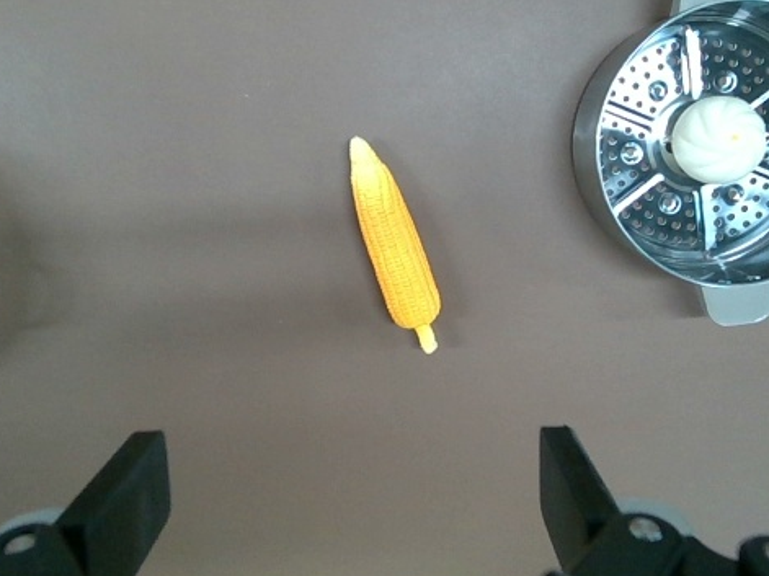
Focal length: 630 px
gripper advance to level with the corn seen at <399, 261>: 402 millimetres.
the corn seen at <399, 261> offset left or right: Right 16 millimetres.
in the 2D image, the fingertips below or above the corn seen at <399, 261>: Below.
